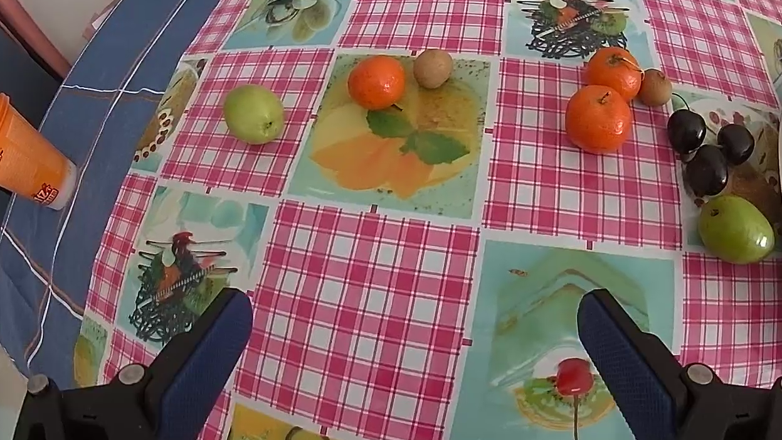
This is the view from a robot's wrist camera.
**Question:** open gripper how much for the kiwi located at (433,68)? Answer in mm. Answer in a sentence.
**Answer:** A gripper closing on the kiwi located at (433,68) needs an opening of about 26 millimetres.

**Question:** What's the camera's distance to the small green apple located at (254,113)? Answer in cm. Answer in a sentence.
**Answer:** The small green apple located at (254,113) lies at roughly 22.7 centimetres from the camera.

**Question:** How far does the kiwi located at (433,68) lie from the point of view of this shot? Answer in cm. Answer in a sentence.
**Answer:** The distance between the lens and the kiwi located at (433,68) is 23.5 centimetres.

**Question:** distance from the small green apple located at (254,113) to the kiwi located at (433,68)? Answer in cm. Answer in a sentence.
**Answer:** distance from the small green apple located at (254,113) to the kiwi located at (433,68) is roughly 11.7 centimetres

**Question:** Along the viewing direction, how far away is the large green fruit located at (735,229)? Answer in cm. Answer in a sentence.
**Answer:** In camera coordinates, the large green fruit located at (735,229) has a depth of 15.2 centimetres.

